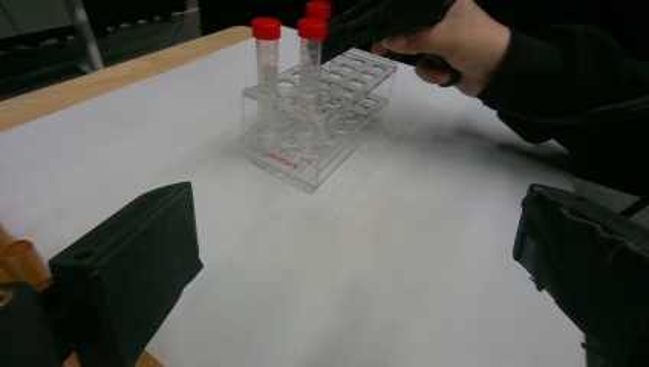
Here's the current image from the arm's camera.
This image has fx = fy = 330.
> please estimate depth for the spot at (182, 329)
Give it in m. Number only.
0.195
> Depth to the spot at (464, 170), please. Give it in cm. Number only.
34.6
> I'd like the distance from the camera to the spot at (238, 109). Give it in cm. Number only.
38.6
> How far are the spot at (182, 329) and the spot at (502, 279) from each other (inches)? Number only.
8.8
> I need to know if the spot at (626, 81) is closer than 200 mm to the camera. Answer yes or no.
no
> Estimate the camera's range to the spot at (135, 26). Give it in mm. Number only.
2089
